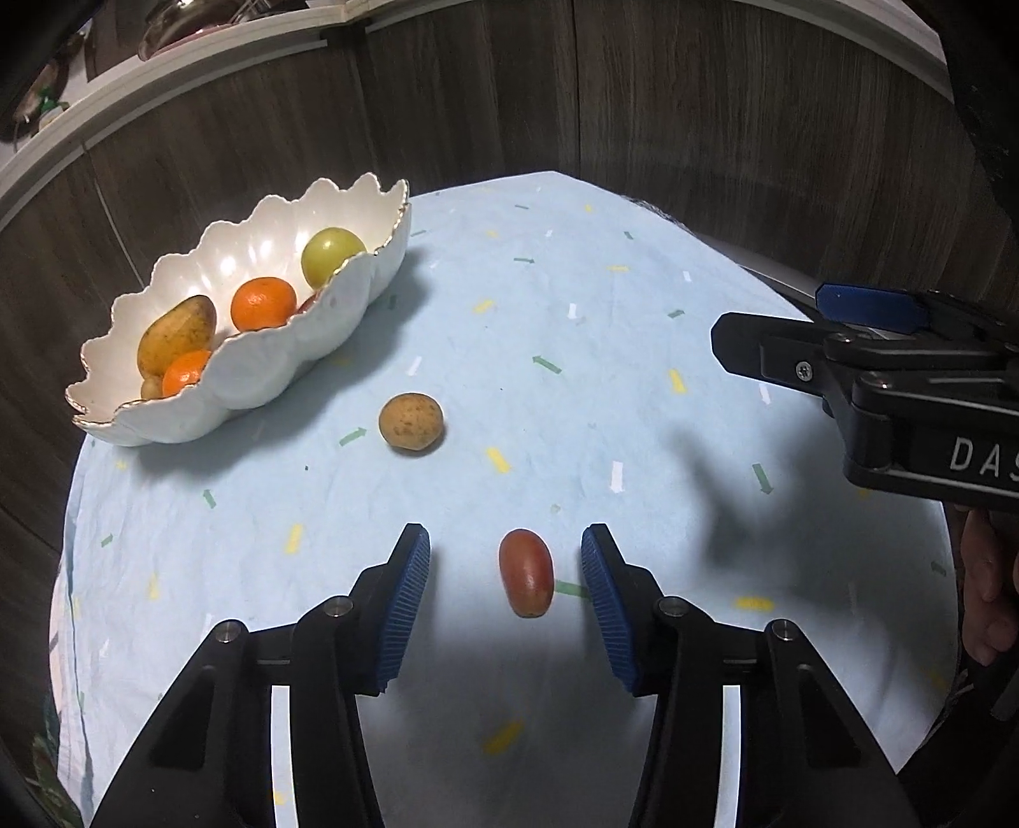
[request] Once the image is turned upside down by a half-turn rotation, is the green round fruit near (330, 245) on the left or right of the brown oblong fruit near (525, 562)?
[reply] right
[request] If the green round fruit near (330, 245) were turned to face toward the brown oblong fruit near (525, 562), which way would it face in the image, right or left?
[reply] right
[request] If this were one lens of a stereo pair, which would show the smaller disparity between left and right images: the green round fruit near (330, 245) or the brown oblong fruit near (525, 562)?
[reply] the green round fruit
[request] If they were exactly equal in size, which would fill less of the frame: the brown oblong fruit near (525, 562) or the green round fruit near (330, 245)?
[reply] the green round fruit
